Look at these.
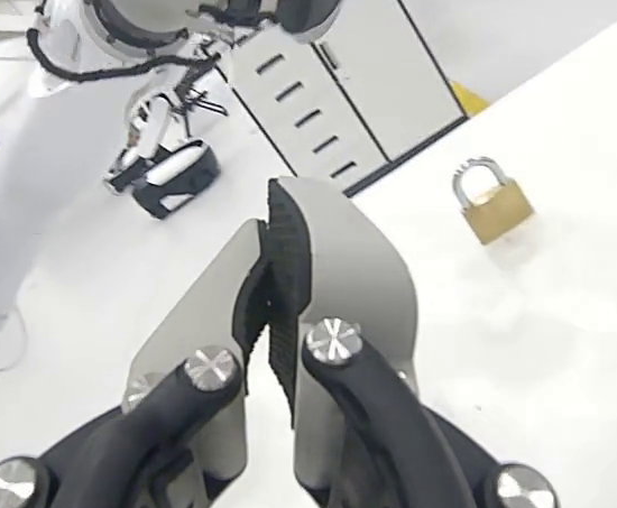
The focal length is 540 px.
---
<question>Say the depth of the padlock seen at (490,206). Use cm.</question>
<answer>The camera is 40.8cm from the padlock seen at (490,206).</answer>
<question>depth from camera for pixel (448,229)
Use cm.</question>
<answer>Around 46.8cm.</answer>
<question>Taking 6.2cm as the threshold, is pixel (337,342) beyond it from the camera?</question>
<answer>yes</answer>
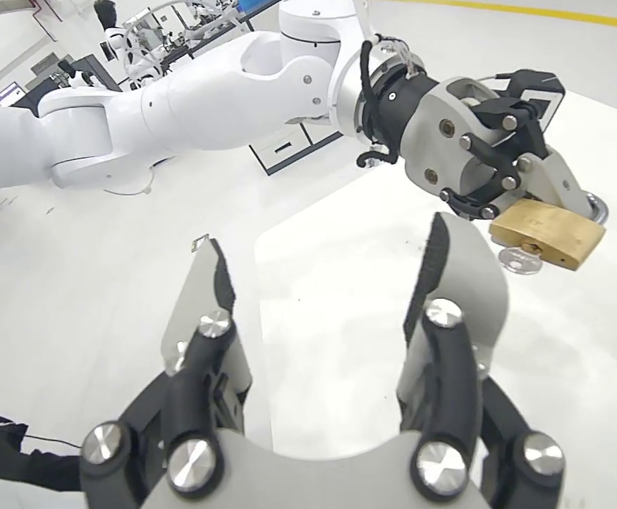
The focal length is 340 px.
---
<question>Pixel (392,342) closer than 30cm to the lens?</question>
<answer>no</answer>
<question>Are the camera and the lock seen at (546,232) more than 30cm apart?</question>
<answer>no</answer>
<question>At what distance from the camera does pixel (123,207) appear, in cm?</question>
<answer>Looks like 361.6cm.</answer>
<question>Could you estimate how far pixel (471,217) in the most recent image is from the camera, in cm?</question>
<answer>It's 21.4cm away.</answer>
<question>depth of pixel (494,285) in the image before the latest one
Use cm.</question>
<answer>That's 38.4cm.</answer>
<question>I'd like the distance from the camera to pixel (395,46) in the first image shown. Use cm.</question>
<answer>Depth: 211.7cm.</answer>
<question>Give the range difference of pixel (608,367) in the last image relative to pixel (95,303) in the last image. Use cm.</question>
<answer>Just about -212.9cm.</answer>
